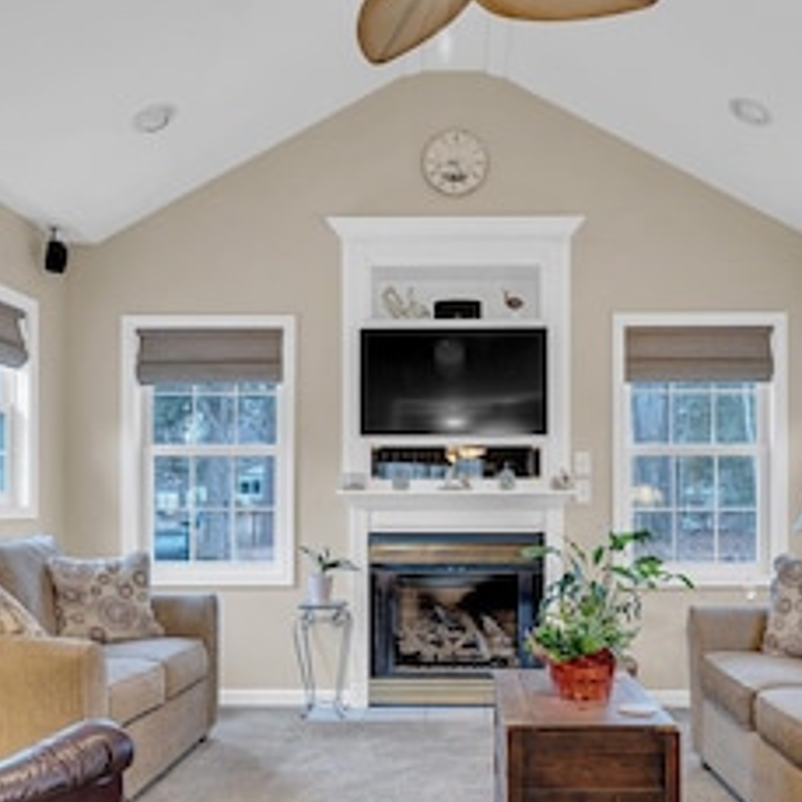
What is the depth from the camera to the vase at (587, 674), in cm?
282.8
